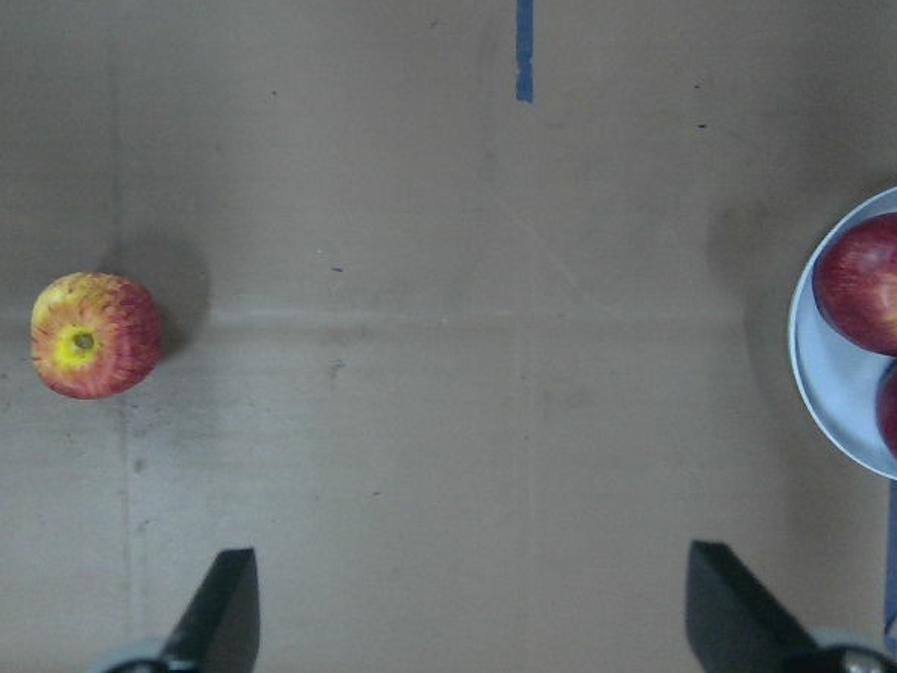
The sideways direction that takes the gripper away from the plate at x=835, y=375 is left.
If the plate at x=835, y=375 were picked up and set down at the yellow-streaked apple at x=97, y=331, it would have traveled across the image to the left.
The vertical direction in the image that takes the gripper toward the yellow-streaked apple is up.
